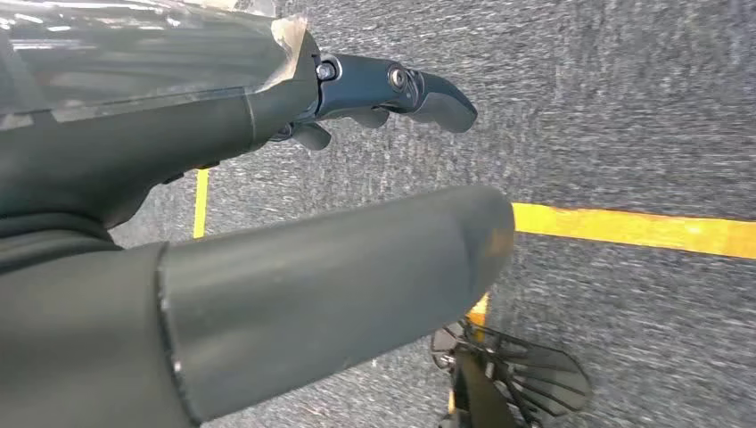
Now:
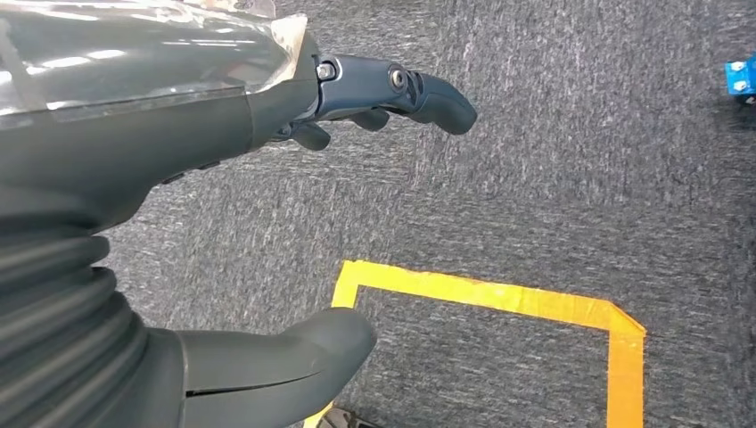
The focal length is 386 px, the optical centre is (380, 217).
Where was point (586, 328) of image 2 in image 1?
out of view
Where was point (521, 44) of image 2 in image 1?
out of view
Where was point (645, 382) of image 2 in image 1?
out of view
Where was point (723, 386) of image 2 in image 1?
out of view
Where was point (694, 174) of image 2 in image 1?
out of view
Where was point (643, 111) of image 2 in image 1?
out of view
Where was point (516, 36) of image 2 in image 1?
out of view
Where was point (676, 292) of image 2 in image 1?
out of view
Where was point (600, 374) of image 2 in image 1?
out of view
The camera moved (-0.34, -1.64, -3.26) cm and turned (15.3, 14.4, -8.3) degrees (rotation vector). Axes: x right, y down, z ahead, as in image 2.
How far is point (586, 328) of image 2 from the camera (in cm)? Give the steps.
In image 1: out of view, so can't triangulate
Estimated depth ≈ 29.3 cm
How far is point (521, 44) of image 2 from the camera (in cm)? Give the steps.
In image 1: out of view, so can't triangulate
Estimated depth ≈ 35.2 cm
